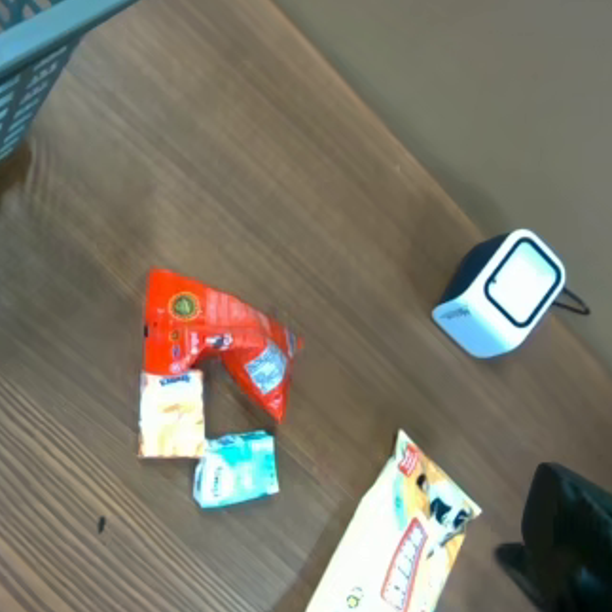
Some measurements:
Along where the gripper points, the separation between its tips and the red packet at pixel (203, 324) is 38.8 centimeters.
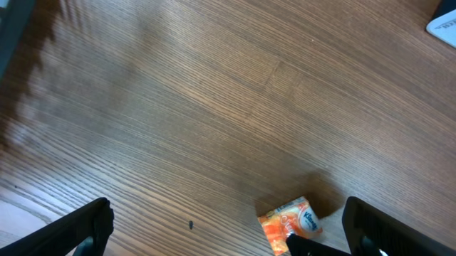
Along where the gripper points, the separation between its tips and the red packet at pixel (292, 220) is 15.1 centimeters.
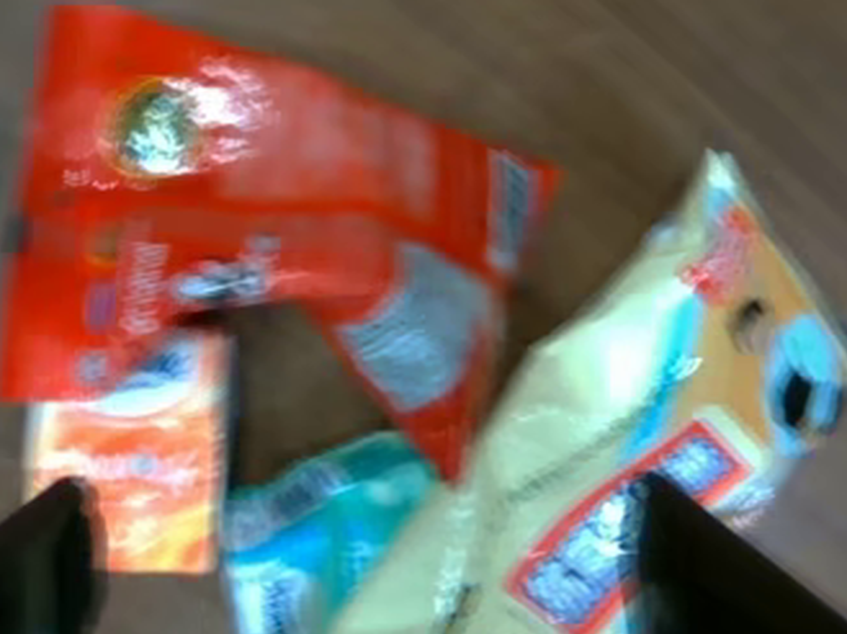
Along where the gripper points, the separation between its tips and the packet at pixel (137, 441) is 11.4 centimeters.
